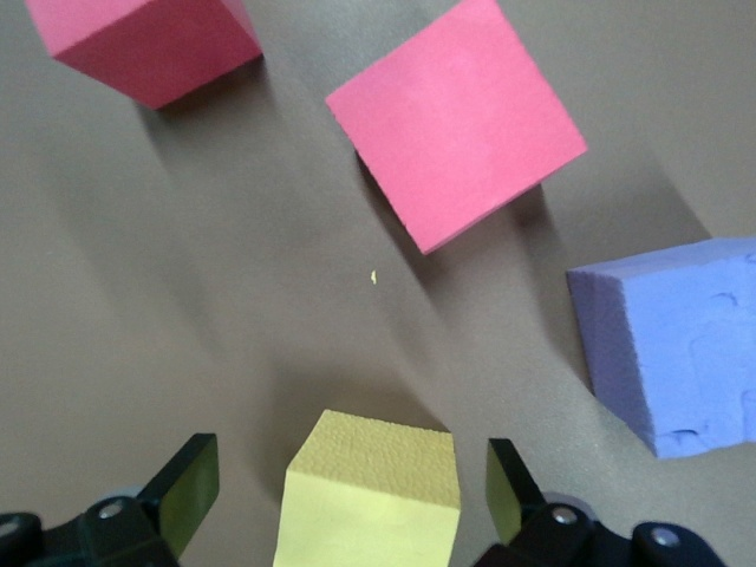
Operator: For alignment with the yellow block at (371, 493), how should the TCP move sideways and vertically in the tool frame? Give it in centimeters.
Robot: right: 0.7 cm, then down: 0.5 cm
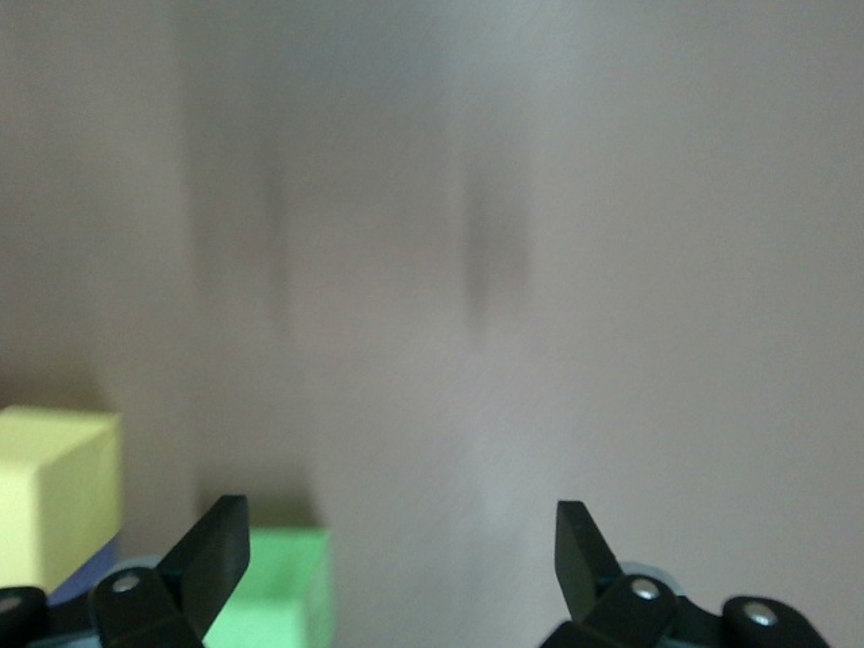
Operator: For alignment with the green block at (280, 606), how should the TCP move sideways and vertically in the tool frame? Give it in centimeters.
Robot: left: 5.5 cm, then down: 5.8 cm
